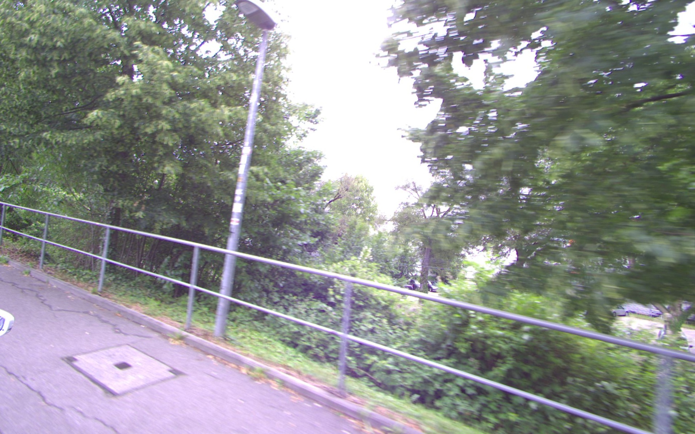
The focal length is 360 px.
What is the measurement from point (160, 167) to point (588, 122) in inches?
186

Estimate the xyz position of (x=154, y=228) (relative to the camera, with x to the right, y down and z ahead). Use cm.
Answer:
(-324, 3, 595)

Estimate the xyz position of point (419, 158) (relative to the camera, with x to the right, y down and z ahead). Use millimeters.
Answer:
(853, -796, 4340)

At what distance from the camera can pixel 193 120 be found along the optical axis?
466 centimetres

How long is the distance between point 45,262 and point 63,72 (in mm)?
4359

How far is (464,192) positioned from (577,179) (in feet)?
3.14

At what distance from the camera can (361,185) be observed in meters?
49.4

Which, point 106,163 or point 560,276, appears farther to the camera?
point 106,163

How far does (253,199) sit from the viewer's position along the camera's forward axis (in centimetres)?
584

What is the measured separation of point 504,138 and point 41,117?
6154 mm

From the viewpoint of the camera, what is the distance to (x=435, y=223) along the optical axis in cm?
328

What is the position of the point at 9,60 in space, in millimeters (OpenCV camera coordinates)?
(-4588, -2163, 4828)

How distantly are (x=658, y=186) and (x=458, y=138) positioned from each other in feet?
4.67

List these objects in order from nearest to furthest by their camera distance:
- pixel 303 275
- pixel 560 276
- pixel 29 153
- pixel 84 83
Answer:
pixel 560 276, pixel 84 83, pixel 29 153, pixel 303 275

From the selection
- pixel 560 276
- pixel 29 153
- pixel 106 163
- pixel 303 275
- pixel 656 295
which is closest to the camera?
pixel 560 276

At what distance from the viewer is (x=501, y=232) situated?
316cm

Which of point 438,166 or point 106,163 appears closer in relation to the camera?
point 438,166

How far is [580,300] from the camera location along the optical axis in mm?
3021

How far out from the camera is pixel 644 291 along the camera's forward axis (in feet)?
8.74

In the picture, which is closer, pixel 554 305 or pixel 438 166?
pixel 554 305

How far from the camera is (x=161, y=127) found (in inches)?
168

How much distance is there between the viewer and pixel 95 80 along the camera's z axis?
4.48 metres

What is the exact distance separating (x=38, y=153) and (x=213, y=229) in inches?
136
